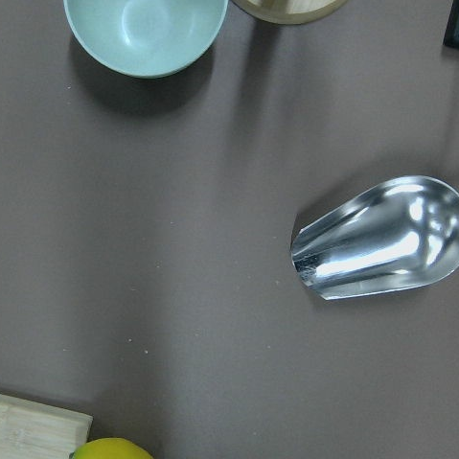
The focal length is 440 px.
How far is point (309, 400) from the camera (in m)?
0.430
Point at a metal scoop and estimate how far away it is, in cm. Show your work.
Position in the image: (401, 236)
Edges: (385, 182), (402, 288)
Apparent span = √((402 - 385)² + (288 - 182)²) = 107 px
Actual span ≈ 9.5 cm
Depth = focal length × actual span / apparent span = 440 × 9.5 / 107 = 39.1 cm
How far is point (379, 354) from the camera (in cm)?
42.7
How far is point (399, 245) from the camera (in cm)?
39.4
